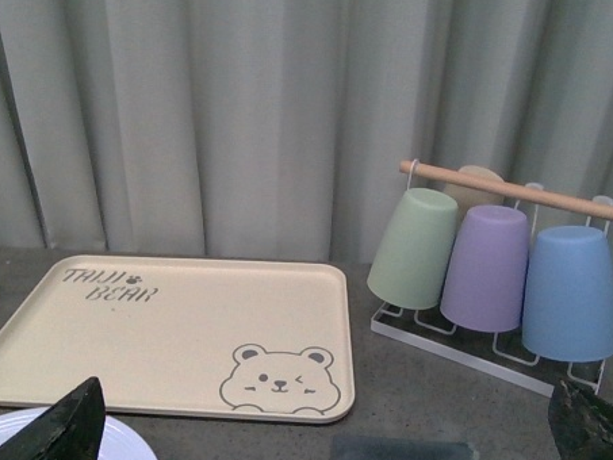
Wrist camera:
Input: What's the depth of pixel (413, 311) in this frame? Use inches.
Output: about 24.7 inches
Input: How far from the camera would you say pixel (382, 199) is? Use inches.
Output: about 28.6 inches
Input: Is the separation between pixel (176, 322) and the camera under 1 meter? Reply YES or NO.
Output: YES
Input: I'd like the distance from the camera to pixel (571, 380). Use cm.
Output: about 53.5 centimeters
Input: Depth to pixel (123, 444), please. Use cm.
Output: about 41.1 centimeters
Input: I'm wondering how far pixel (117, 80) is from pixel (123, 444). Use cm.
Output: about 40.4 centimeters
